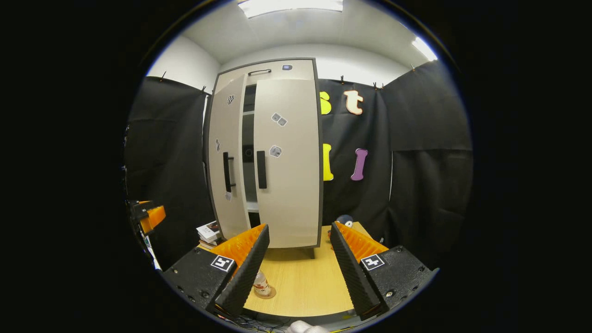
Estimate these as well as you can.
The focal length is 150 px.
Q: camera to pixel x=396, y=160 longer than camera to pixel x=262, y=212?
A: yes
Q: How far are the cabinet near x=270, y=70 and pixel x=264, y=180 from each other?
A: 20.9 inches
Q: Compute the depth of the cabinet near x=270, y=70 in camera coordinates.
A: 19.1 inches
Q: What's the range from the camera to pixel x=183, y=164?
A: 40.8 inches
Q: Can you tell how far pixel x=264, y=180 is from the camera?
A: 19.7 inches
